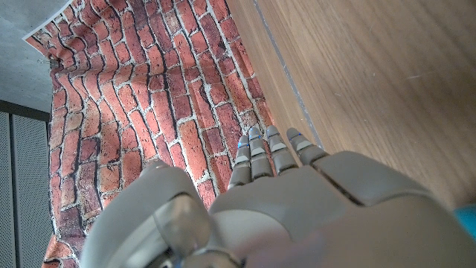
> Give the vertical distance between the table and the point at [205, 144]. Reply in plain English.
The point at [205, 144] is 24.0 centimeters above the table.
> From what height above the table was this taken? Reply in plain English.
The camera is 12.2 centimeters above the table.
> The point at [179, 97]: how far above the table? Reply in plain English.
The point at [179, 97] is 28.7 centimeters above the table.
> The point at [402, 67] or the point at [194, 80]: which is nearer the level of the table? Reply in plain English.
Of the point at [402, 67] and the point at [194, 80], the point at [402, 67] is lower.
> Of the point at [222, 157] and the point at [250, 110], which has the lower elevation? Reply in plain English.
Of the point at [222, 157] and the point at [250, 110], the point at [250, 110] is lower.
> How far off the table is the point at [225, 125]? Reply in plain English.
Measured up from the table, the point at [225, 125] is at 15.9 centimeters.
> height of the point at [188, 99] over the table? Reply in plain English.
Relative to the table, the height of the point at [188, 99] is 25.6 centimeters.
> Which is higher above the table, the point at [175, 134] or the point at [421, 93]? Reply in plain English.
The one that's higher is the point at [175, 134].
